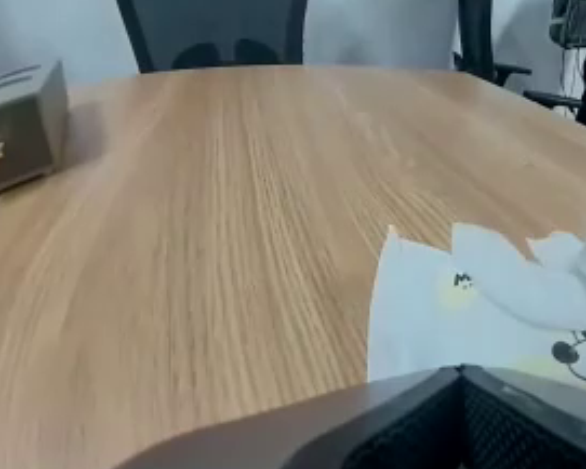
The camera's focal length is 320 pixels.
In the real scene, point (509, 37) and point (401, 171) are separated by 1719 mm, point to point.
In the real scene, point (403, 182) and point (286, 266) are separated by 116 mm, point to point.
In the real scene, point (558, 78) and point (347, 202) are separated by 2135 mm, point to point.
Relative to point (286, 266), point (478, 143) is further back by 116 mm.
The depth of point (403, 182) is 235 mm.
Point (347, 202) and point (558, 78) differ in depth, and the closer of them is point (347, 202).
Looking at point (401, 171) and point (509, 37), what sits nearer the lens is point (401, 171).
